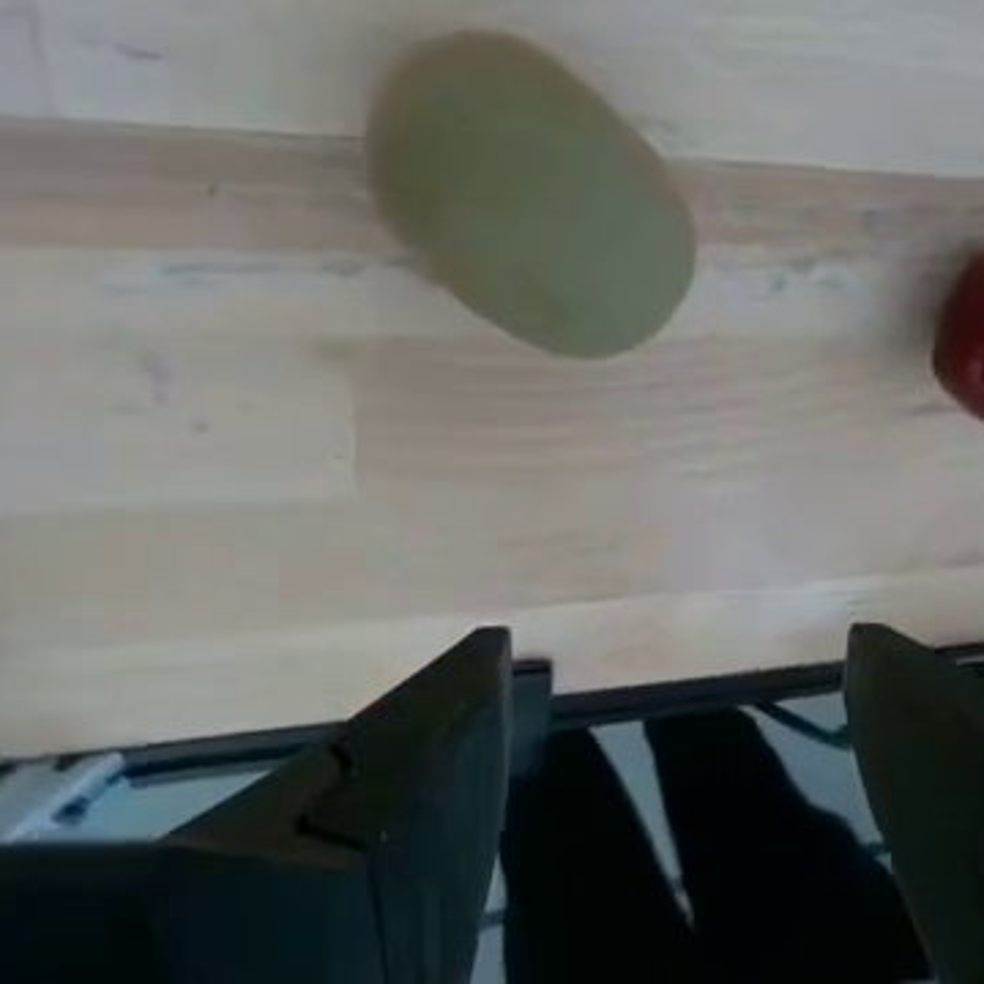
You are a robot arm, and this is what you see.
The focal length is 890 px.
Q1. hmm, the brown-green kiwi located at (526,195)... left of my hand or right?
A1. left

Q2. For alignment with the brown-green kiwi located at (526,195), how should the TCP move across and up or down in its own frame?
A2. 1 in left; 2 in up

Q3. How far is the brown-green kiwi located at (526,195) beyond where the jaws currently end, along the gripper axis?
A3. around 3 in

